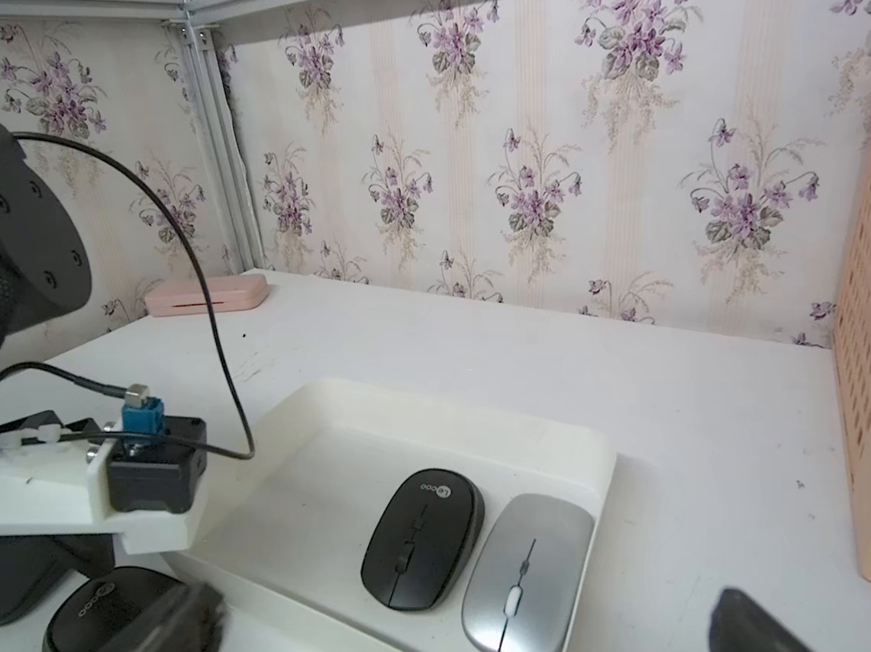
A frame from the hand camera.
The Euclidean distance from the gripper fingertips to the silver mouse at [519, 600] is 203 mm.
The off-center distance of the slim black mouse at [422, 540] from the gripper centerline is 15 mm to the left.
The slim dark mouse at [107, 603] sits 303 mm from the gripper's fingertips.
The slim black mouse at [422, 540] appears at a camera distance of 310 mm.
